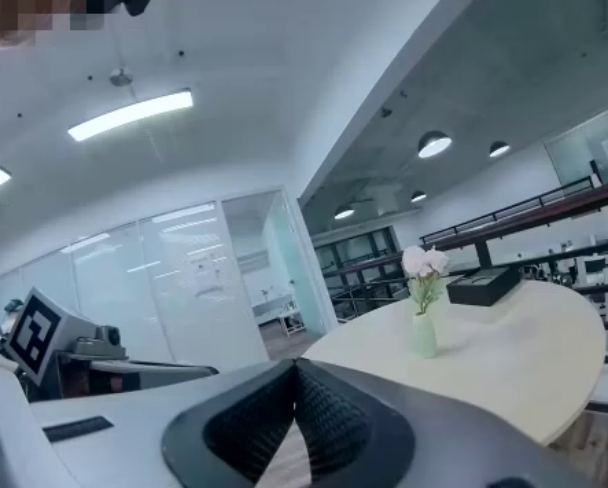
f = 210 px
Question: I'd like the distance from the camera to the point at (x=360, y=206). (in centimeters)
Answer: 490.7 cm

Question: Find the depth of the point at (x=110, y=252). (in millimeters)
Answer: 2000 mm

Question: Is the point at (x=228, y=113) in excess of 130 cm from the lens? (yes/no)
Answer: yes

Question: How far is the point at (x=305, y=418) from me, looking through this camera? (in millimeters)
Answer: 87 mm

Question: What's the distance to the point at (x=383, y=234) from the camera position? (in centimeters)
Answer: 536.4 cm

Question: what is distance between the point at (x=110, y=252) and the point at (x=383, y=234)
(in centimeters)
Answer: 564.6 cm

